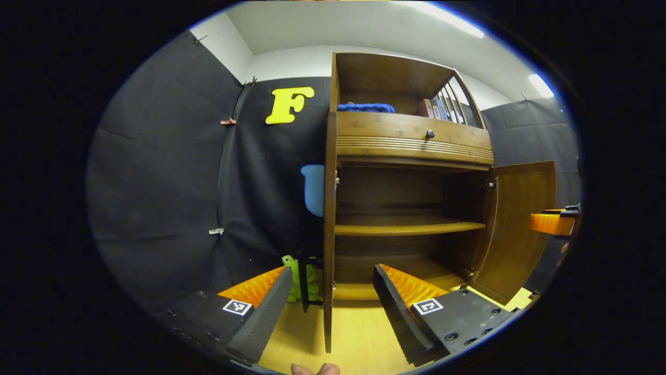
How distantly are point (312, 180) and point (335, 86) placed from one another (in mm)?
538

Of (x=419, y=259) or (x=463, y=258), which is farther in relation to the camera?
(x=419, y=259)

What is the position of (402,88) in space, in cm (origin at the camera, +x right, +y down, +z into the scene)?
(41.2, -66.4, 73.0)

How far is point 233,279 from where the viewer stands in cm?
77.9

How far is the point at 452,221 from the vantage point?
0.504 metres

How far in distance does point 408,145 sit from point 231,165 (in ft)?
2.998

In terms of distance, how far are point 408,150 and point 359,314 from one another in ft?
2.083

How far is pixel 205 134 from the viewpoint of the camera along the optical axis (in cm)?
64.7

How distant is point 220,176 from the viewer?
0.803 m

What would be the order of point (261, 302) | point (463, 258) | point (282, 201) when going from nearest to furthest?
point (261, 302) → point (463, 258) → point (282, 201)

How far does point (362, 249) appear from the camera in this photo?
2.564ft

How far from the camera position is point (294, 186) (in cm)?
88.1

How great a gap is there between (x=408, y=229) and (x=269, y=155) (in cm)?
81.1

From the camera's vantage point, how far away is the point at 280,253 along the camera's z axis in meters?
0.890

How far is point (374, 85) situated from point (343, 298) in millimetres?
1144

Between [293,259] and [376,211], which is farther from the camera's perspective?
[376,211]

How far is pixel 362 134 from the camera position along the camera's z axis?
434mm

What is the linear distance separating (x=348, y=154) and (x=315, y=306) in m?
0.615

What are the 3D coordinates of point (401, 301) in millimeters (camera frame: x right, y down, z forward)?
(44, 79, 74)

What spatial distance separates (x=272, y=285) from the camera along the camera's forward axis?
4.12 inches

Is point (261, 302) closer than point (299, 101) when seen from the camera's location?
Yes

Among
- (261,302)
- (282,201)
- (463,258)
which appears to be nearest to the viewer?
(261,302)

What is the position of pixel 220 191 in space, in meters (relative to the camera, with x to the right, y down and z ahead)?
(-0.635, 0.009, 0.797)
